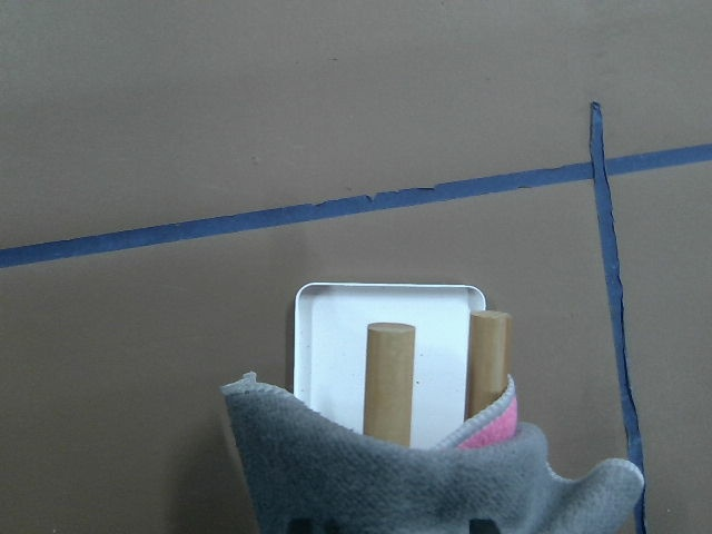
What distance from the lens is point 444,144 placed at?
0.964 feet

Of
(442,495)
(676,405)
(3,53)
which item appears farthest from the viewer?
(676,405)

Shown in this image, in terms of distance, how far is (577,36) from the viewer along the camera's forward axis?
29.6cm

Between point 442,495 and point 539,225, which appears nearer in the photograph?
point 442,495

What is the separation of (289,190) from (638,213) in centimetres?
20.3

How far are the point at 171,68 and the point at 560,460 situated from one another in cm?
31.5

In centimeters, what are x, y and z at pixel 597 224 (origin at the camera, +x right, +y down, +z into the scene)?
(14.1, -2.7, 30.2)

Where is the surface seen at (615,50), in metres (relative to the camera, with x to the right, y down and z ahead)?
(0.150, -0.127, 0.298)

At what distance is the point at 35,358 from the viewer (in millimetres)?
284

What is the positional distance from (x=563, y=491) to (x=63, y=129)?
29.5 cm

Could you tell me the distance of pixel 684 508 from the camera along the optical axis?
12.30 inches

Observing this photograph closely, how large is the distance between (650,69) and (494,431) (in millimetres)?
247

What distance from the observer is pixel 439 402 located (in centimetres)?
29.9

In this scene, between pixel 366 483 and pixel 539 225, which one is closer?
pixel 366 483

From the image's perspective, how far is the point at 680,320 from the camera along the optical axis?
0.307 m

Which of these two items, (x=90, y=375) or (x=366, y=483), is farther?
(x=90, y=375)

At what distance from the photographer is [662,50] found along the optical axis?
29.9cm

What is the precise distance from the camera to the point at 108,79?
281 mm

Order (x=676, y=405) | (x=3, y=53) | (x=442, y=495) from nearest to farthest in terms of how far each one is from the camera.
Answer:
(x=442, y=495) < (x=3, y=53) < (x=676, y=405)

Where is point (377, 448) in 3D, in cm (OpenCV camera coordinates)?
(0.6, 5.2, 15.1)

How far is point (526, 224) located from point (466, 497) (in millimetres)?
185

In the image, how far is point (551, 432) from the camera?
0.305 m

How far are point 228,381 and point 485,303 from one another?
153 mm
